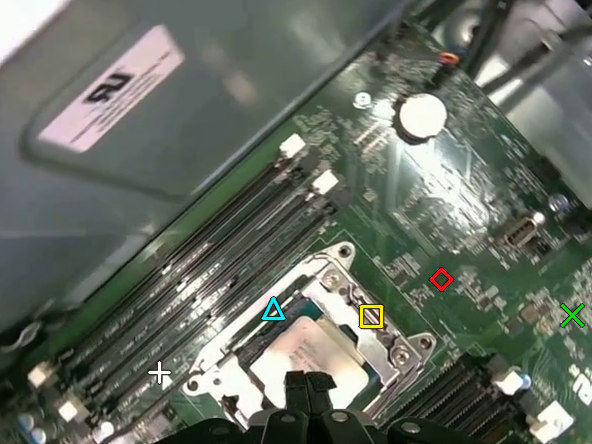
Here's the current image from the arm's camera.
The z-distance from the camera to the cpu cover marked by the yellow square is 18 cm.
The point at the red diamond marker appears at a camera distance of 19 cm.
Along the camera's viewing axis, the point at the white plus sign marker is 19 cm out.
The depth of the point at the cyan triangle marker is 19 cm.
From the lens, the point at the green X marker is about 19 cm away.
